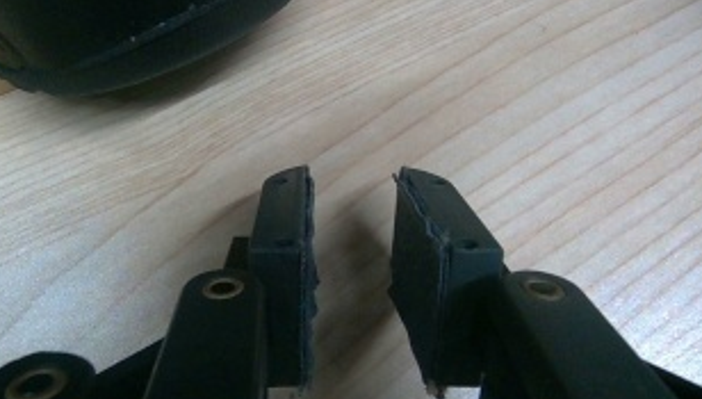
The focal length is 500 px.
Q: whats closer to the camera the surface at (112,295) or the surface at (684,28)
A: the surface at (112,295)
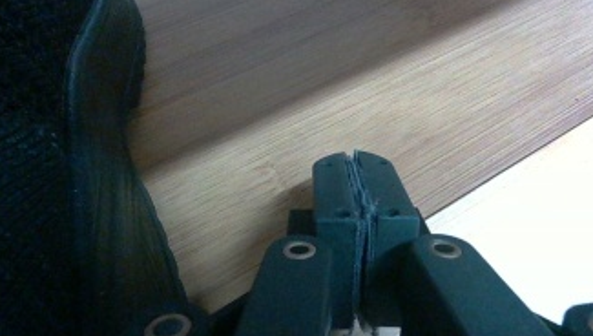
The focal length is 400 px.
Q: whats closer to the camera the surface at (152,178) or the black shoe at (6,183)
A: the black shoe at (6,183)
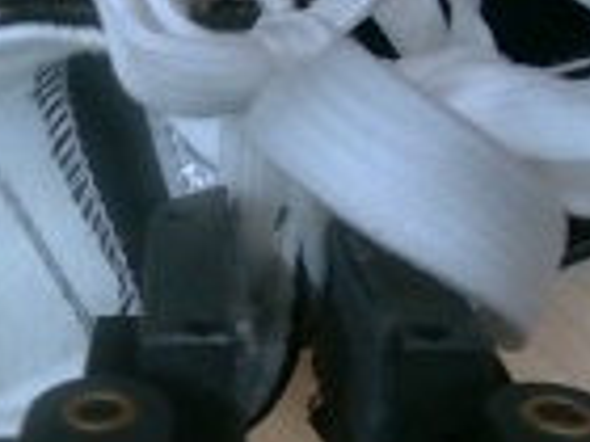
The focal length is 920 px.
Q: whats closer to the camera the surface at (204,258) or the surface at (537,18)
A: the surface at (204,258)
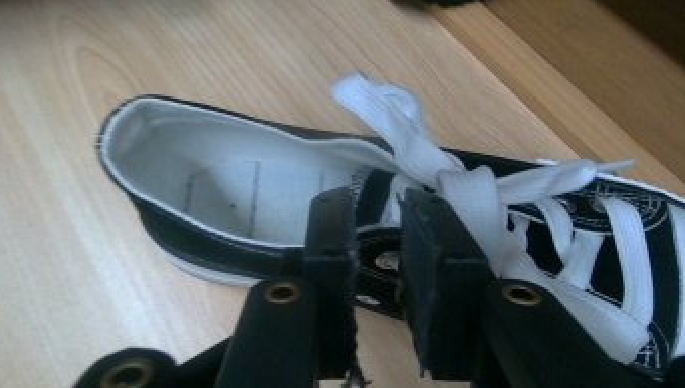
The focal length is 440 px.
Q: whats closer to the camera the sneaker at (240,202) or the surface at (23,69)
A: the sneaker at (240,202)
